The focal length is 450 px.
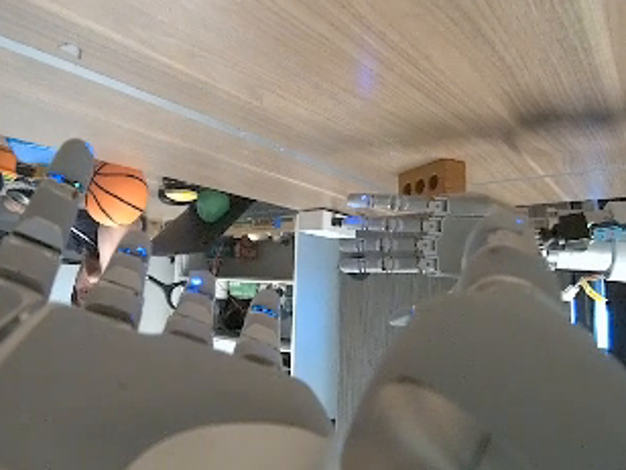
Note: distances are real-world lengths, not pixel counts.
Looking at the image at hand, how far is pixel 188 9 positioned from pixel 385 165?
386 millimetres

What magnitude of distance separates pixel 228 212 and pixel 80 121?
1.556ft

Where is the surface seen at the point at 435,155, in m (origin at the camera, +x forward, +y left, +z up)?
(0.574, -0.149, 0.091)

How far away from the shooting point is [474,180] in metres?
0.677

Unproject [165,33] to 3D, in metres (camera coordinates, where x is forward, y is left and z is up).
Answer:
(0.318, 0.108, 0.136)

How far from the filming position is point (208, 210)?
3.181 feet

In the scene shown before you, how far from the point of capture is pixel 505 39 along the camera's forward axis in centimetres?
32.1

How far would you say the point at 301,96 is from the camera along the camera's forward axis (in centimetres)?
42.2

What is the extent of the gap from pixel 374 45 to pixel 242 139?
9.56 inches

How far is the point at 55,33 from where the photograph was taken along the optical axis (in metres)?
0.320

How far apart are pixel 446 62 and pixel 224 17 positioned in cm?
17.0

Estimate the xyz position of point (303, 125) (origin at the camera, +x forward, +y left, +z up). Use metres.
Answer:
(0.494, 0.012, 0.112)

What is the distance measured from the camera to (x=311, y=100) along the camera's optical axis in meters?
0.431

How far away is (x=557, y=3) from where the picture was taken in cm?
28.3

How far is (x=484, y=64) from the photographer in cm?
35.4

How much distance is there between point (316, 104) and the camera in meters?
0.440
